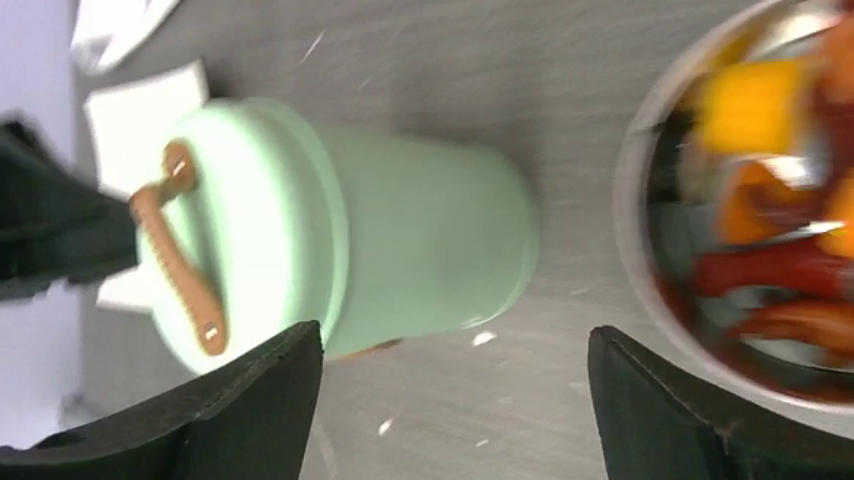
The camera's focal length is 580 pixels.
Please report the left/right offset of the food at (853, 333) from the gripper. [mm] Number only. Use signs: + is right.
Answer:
+143
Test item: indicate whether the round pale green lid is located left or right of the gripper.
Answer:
left
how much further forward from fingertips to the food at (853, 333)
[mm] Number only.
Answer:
32
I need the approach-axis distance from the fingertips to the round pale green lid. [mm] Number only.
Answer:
50
